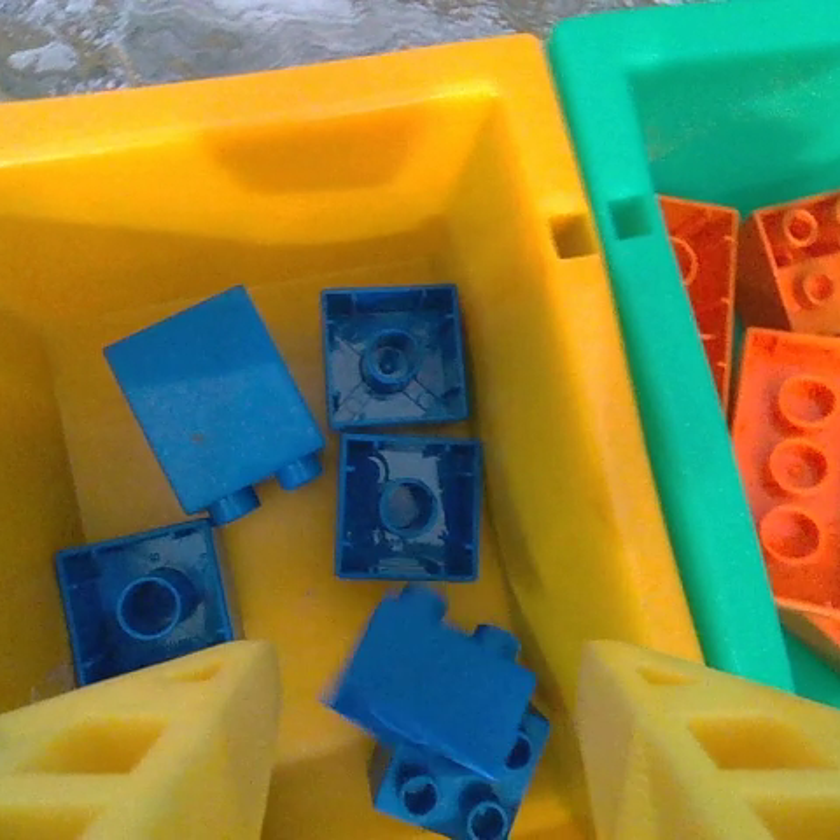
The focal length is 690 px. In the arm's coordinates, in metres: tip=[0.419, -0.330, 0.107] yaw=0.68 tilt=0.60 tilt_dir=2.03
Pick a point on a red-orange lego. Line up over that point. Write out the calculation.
Red-orange lego: pixel (812, 392)
Spot straight below the gripper: (398, 634)
Gap right in the picture ~ 0.098 m
Gap up in the picture ~ 0.051 m
Picture right, in the arm's axes = (cos(yaw), sin(yaw)) = (cos(0.68), sin(0.68)) = (0.778, 0.629)
Picture up, in the arm's axes = (-sin(yaw), cos(yaw)) = (-0.629, 0.778)
Move = gap right * picture right + gap up * picture up = 0.098 * (0.778, 0.629) + 0.051 * (-0.629, 0.778) = (0.044, 0.101) m
Goal = tip + move = (0.419, -0.330) + (0.044, 0.101) = (0.463, -0.229) m
Distance to move = sqrt(0.044**2 + 0.101**2) = 0.110 m
Lined up before moving (within 0.02 m)? 0.110 >= 0.02, so no
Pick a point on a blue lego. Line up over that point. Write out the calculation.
Blue lego: pixel (209, 389)
Spot straight below the gripper: (398, 634)
Gap right in the picture ~ -0.038 m
Gap up in the picture ~ 0.048 m
Picture right, in the arm's axes = (cos(yaw), sin(yaw)) = (cos(0.68), sin(0.68)) = (0.778, 0.629)
Picture up, in the arm's axes = (-sin(yaw), cos(yaw)) = (-0.629, 0.778)
Move = gap right * picture right + gap up * picture up = -0.038 * (0.778, 0.629) + 0.048 * (-0.629, 0.778) = (-0.060, 0.013) m
Goal = tip + move = (0.419, -0.330) + (-0.060, 0.013) = (0.359, -0.317) m
Distance to move = sqrt((-0.060)**2 + 0.013**2) = 0.061 m
Lined up before moving (within 0.02 m)? 0.061 >= 0.02, so no
